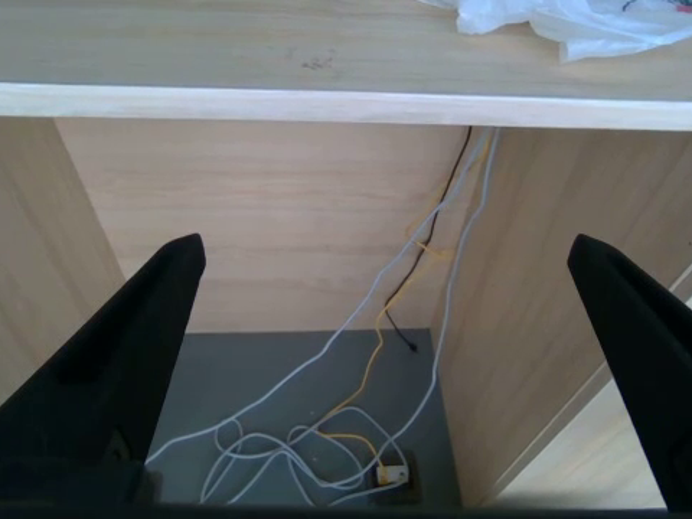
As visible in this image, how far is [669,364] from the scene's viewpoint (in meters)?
0.09

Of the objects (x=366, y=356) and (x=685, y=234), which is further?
(x=366, y=356)

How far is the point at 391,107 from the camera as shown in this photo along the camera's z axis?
244mm

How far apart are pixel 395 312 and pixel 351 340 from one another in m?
0.14

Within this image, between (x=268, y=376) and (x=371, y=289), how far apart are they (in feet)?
1.10

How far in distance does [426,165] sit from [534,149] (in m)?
0.23

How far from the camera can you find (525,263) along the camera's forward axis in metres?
0.74

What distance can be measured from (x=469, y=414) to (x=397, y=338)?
1.053 feet

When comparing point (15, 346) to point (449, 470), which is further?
point (449, 470)

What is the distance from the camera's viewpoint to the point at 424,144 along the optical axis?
875 millimetres

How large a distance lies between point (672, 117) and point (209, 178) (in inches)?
30.93

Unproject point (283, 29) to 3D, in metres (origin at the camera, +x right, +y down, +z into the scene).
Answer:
(-0.039, -0.145, 0.310)

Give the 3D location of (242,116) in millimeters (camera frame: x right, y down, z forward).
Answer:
(-51, -72, 249)

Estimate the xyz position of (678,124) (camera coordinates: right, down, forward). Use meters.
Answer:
(0.183, -0.074, 0.263)

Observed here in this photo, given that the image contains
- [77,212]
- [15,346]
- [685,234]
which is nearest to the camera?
[685,234]

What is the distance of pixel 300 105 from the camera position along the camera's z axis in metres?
0.25

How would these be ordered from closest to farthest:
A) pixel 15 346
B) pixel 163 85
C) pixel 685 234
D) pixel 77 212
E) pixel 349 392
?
1. pixel 163 85
2. pixel 685 234
3. pixel 15 346
4. pixel 77 212
5. pixel 349 392

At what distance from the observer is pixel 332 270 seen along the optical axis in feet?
3.66

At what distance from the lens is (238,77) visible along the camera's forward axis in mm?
254

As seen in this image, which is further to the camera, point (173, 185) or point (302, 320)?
point (302, 320)

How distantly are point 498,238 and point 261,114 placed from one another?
671 mm

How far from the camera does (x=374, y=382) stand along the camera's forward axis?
119.5 centimetres

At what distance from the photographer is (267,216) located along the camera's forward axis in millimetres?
986
